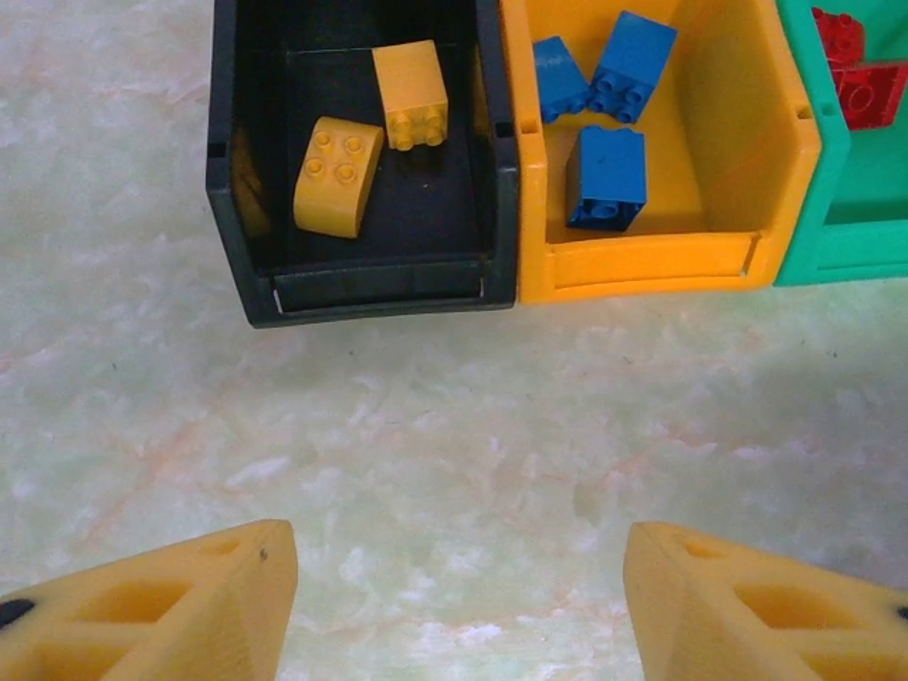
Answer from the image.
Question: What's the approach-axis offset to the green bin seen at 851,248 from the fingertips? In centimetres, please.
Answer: 17 centimetres forward.

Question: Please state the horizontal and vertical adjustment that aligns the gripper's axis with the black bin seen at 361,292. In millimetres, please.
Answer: The sideways and vertical offset from the gripper's axis to the black bin seen at 361,292 is 45 millimetres left and 29 millimetres down.

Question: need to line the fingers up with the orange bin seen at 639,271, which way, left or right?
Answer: Right, judging by the image.

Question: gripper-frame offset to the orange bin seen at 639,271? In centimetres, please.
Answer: Shift 8 centimetres right, 2 centimetres down and 17 centimetres forward.

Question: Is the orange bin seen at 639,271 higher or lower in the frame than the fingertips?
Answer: In the frame, the orange bin seen at 639,271 appears higher than the fingertips.

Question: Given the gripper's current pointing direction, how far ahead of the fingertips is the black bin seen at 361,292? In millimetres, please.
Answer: Around 155 millimetres forward.

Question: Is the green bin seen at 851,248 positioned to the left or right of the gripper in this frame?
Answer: Should be right.

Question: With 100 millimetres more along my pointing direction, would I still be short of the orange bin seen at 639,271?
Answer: Yes.

